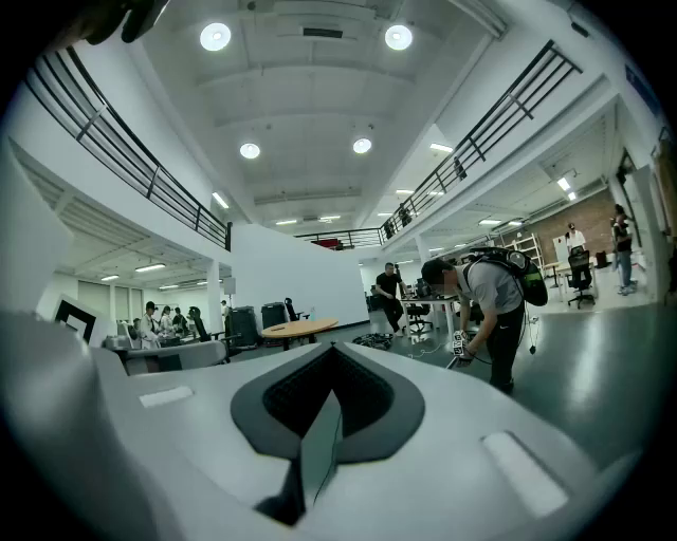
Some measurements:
**distance from camera to the spot at pixel (350, 291), in meters? Return JSON.**
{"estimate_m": 4.49}

**How much distance separates the camera from the spot at pixel (260, 187), in meters? Return JSON.**
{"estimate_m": 5.54}

**How far does the spot at pixel (343, 141) sit from the spot at pixel (260, 187), in meters? Return JSON.**
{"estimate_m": 3.53}

**Is the spot at pixel (269, 180) less than 10 m away from where the picture was taken? Return JSON.**
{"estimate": true}

